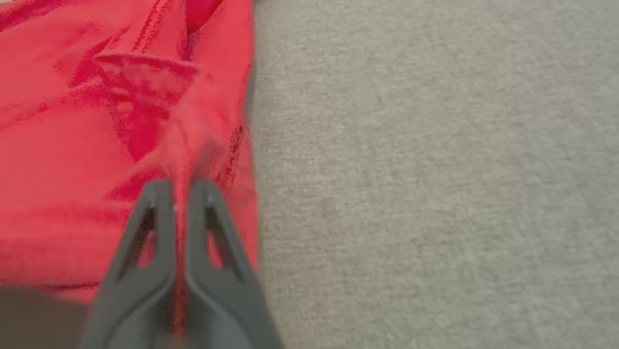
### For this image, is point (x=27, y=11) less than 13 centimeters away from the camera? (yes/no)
no

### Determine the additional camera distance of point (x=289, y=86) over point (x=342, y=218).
5.2 centimeters

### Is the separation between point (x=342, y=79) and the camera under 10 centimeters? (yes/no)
no

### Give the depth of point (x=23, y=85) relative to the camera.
25.9 centimeters

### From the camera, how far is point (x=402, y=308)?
17.2 centimeters

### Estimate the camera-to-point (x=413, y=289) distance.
17.6 centimeters

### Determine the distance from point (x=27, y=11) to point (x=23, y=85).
8.0 centimeters

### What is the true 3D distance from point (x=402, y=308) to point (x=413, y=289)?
0.8 centimeters

